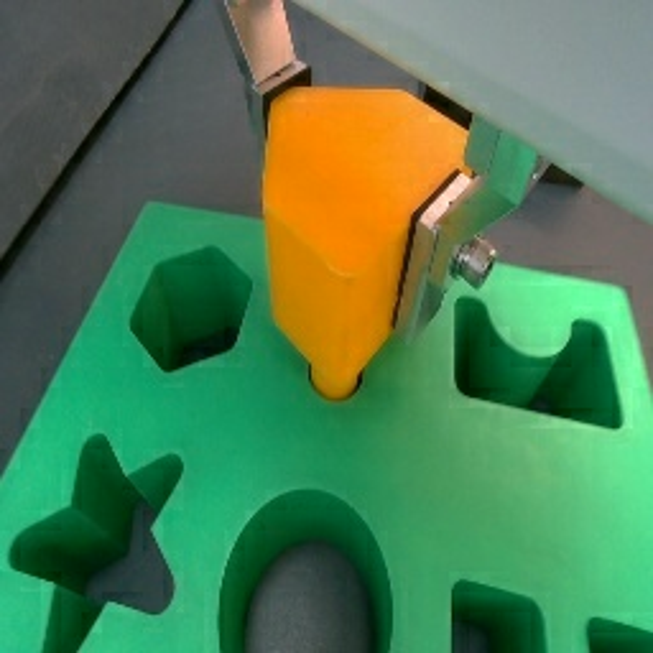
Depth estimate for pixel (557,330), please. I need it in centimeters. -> Its depth is about 16.3 cm.
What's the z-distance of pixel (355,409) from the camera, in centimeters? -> It's roughly 14.8 cm from the lens.
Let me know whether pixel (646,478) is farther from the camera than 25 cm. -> No
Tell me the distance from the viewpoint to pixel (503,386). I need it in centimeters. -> 17.4 cm from the camera.
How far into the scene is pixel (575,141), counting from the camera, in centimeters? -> Around 6.2 cm.
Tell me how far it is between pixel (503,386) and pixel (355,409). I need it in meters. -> They're about 0.072 m apart.
